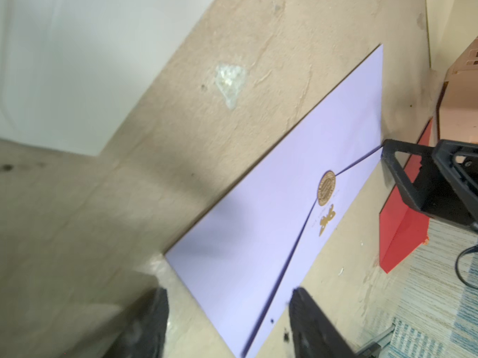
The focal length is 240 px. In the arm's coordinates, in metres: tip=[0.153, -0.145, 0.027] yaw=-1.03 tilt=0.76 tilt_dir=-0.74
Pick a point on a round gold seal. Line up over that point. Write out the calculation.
Round gold seal: at (327, 184)
Going straight down, the gripper lands at: (203, 273)
Gap right in the picture: about 0.113 m
Gap up in the picture: about 0.014 m
Picture right, in the arm's axes = (cos(yaw), sin(yaw)) = (cos(-1.03), sin(-1.03)) = (0.515, -0.857)
Picture up, in the arm's axes = (-sin(yaw), cos(yaw)) = (0.857, 0.515)
Move = gap right * picture right + gap up * picture up = 0.113 * (0.515, -0.857) + 0.014 * (0.857, 0.515) = (0.070, -0.090) m
Target = tip + move = (0.153, -0.145) + (0.070, -0.090) = (0.223, -0.235) m
Length of the move = sqrt(0.070^2 + (-0.090)^2) = 0.114 m
Lined up before moving (within 0.02 m)? 0.114 >= 0.02, so no
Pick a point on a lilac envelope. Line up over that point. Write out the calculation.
Lilac envelope: at (243, 257)
Going straight down, the gripper lands at: (203, 273)
Gap right in the picture: about 0.026 m
Gap up in the picture: about -0.004 m
Picture right, in the arm's axes = (cos(yaw), sin(yaw)) = (cos(-1.03), sin(-1.03)) = (0.515, -0.857)
Picture up, in the arm's axes = (-sin(yaw), cos(yaw)) = (0.857, 0.515)
Move = gap right * picture right + gap up * picture up = 0.026 * (0.515, -0.857) + (-0.004) * (0.857, 0.515) = (0.010, -0.024) m
Target = tip + move = (0.153, -0.145) + (0.010, -0.024) = (0.163, -0.169) m
Length of the move = sqrt(0.010^2 + (-0.024)^2) = 0.026 m
Lined up before moving (within 0.02 m)? 0.026 >= 0.02, so no
